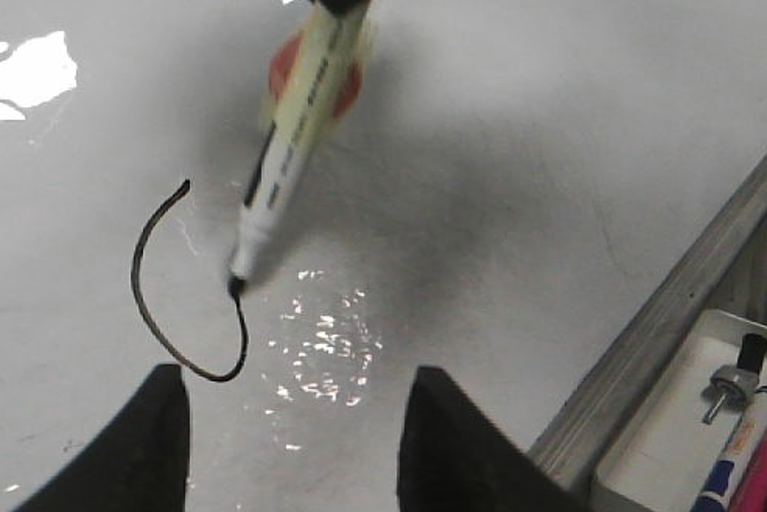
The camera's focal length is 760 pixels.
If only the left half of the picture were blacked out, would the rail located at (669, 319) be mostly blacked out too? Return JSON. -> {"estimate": "no"}
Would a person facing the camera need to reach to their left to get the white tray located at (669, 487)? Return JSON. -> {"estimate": "yes"}
